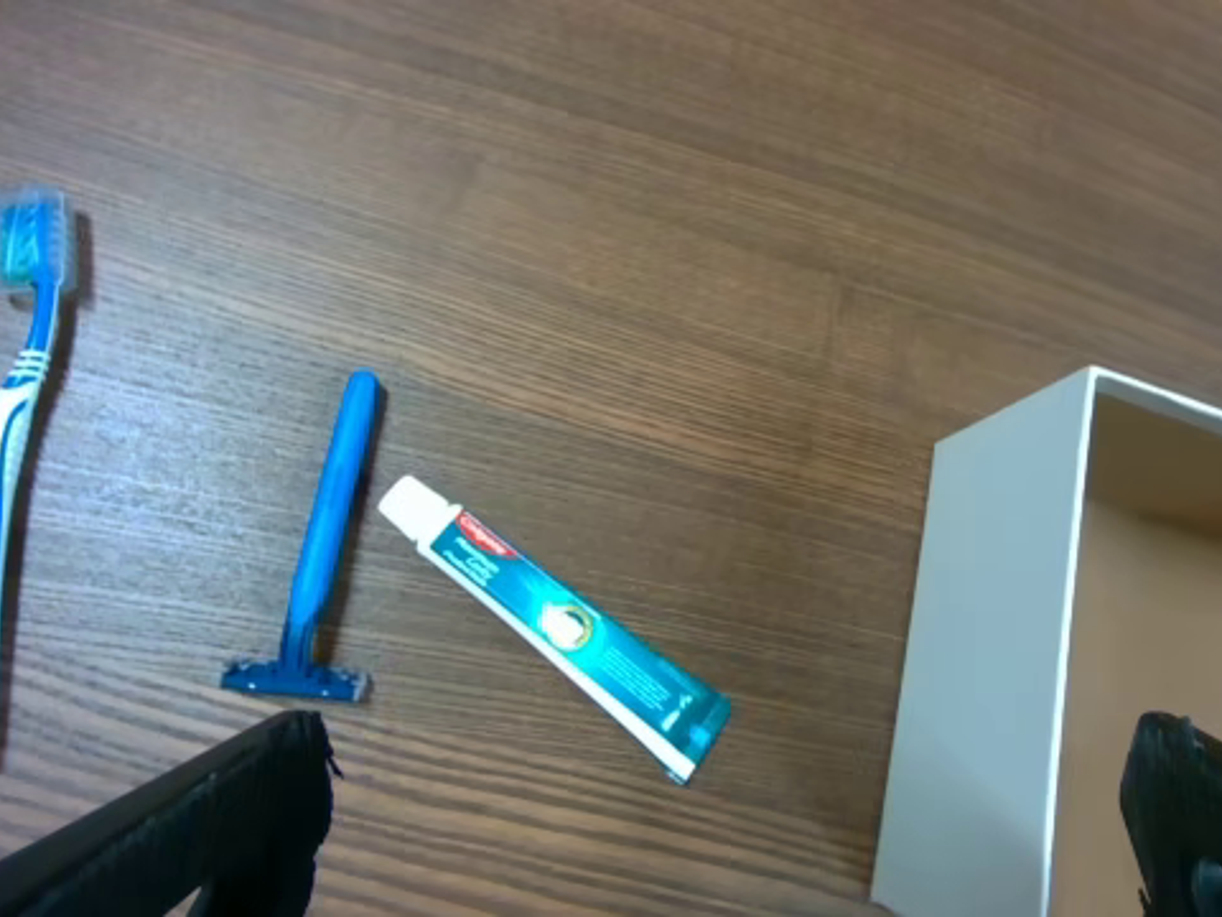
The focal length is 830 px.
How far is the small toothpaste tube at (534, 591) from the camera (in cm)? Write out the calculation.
True span ≈ 14.4 cm
Opposite edges: (405, 476), (709, 747)
Span in pixels = √((709 − 405)² + (747 − 476)²) = 407 px
Distance from the camera = focal length × true span / span in pixels = 830 × 14.4 / 407 = 29.4 cm
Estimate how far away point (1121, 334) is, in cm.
40.9
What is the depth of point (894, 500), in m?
0.351
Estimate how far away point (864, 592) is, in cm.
33.7
